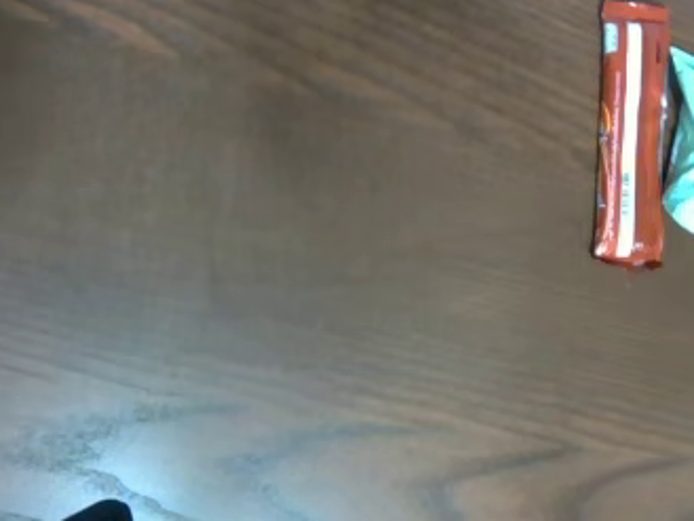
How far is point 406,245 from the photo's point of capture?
1.358 feet

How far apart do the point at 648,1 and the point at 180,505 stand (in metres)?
0.434

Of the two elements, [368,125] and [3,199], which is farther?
[368,125]

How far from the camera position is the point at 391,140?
0.415 m

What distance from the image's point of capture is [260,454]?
395 mm

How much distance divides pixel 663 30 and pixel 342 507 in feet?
1.205

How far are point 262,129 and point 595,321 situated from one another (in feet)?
0.788

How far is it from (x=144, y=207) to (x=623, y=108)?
0.297m

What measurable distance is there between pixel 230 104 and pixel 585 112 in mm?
222

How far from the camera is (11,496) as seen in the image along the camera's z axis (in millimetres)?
375

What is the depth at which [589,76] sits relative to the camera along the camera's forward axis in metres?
0.438

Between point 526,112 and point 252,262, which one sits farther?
point 526,112

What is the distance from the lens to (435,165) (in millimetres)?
419

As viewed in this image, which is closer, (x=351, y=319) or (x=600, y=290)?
(x=351, y=319)

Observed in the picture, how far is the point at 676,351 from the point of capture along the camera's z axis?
0.441m

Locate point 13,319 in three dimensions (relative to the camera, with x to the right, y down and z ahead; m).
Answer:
(-0.168, 0.031, 0.380)

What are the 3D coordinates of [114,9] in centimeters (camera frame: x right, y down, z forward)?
(-12.1, -13.3, 39.4)

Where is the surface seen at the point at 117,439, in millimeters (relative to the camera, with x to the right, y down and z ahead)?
(-121, 96, 384)

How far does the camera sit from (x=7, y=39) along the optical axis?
1.265ft

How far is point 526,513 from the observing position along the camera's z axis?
0.419 meters

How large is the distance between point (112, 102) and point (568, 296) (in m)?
0.288
